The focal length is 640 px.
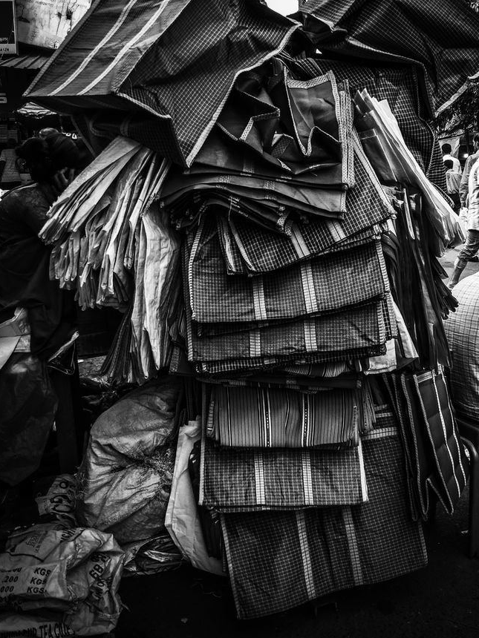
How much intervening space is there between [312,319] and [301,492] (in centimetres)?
65

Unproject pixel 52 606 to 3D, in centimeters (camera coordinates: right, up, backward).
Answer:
(-63, -97, -227)

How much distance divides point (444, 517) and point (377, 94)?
2006 millimetres

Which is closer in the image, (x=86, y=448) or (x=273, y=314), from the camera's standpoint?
(x=273, y=314)

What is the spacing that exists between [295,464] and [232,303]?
66cm

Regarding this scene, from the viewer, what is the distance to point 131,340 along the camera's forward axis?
2406mm

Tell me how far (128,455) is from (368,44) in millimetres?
1927

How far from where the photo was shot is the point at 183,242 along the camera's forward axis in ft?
7.58

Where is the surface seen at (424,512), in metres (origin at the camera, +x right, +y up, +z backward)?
(0.72, -0.75, -2.48)

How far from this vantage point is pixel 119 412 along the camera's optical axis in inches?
104

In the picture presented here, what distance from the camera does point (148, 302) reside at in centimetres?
228

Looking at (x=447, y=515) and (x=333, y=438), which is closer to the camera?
(x=333, y=438)

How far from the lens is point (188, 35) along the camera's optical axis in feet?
7.24

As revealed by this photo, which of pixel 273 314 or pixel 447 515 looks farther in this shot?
pixel 447 515

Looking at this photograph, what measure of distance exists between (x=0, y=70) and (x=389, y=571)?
1074 cm

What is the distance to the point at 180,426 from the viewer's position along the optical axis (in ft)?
8.44

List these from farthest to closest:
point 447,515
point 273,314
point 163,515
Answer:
point 447,515
point 163,515
point 273,314

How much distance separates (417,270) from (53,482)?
1835mm

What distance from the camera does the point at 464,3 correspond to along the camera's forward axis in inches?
97.9

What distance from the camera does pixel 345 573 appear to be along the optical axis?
2453 millimetres

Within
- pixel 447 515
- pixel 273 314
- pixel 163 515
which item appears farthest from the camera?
pixel 447 515

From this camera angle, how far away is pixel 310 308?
218cm

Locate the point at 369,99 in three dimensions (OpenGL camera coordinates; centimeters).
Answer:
(50, 85, -239)
